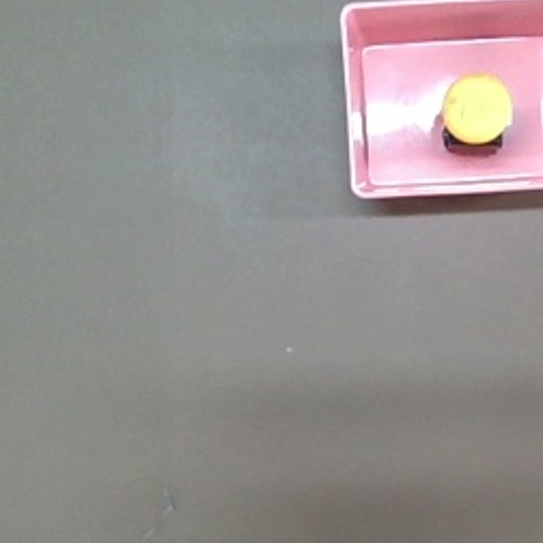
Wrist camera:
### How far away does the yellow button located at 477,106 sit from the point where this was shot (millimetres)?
It's 467 mm away.

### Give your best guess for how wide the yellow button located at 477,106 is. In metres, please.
About 0.039 m, judging by the image.

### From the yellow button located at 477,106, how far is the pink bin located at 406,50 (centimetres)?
The distance is about 10.1 cm.

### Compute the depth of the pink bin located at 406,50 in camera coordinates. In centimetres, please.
The pink bin located at 406,50 sits about 53.8 cm away.

